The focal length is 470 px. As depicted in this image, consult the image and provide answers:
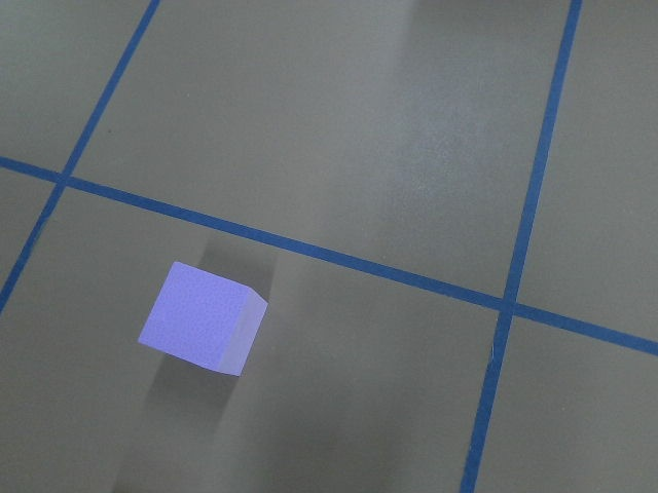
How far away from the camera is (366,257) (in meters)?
0.392

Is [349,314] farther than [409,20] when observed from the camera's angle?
No

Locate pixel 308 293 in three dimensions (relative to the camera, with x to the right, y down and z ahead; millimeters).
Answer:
(-17, 40, 387)

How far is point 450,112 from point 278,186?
0.168 m

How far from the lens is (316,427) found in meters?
0.357

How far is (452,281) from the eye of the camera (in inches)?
15.00

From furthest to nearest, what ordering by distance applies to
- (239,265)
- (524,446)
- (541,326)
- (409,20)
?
(409,20) > (239,265) > (541,326) > (524,446)

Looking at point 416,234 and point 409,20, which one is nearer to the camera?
point 416,234

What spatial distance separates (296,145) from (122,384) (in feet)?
0.812

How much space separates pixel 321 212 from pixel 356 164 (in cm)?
5.3

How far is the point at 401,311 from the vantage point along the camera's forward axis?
0.377 meters

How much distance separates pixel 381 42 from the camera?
17.80 inches

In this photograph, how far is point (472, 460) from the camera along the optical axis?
0.342m

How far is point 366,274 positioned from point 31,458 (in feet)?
0.979

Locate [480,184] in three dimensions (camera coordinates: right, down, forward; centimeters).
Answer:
(12.9, -5.1, 40.3)

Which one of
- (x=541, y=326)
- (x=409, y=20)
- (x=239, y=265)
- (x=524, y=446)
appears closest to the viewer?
(x=524, y=446)

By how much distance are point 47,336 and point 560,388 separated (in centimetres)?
40.9

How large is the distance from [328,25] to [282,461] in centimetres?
39.3

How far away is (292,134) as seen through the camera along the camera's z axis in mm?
431

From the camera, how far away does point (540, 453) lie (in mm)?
340

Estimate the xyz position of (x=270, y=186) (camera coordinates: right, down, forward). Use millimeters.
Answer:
(-51, -52, 418)

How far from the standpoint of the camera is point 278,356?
1.227ft

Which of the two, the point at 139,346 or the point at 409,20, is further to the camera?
the point at 409,20
